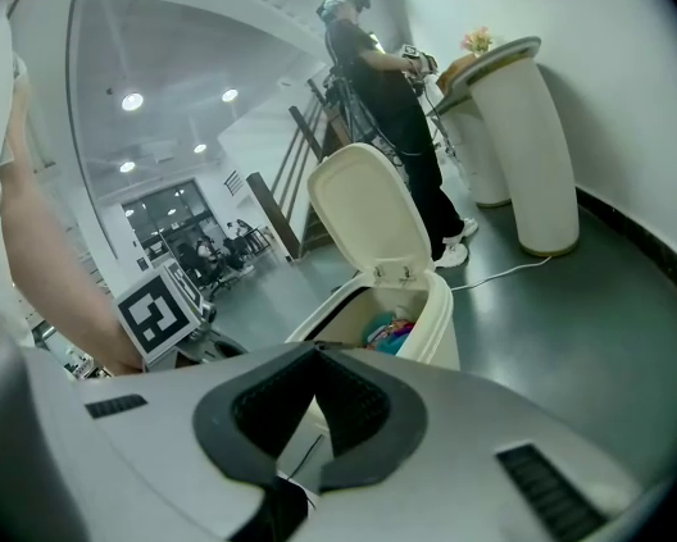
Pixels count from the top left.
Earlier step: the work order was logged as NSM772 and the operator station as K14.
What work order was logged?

The work order was logged as NSM772.

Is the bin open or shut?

The bin is open.

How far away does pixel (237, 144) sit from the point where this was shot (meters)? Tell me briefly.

The image puts pixel (237, 144) at a depth of 2.15 meters.

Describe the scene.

A gripper faces a cream bin with colourful items inside, on a greenish floor in an indoor space. Behind it, a person in dark clothes stands near a pale table with flowers on it. A staircase and a glass-fronted area with people are further back, and a bare arm is at the left.

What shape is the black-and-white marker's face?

The marker's face is square.

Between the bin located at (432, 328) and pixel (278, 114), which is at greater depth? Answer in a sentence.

Of the bin located at (432, 328) and pixel (278, 114), the more remote from the camera is pixel (278, 114).

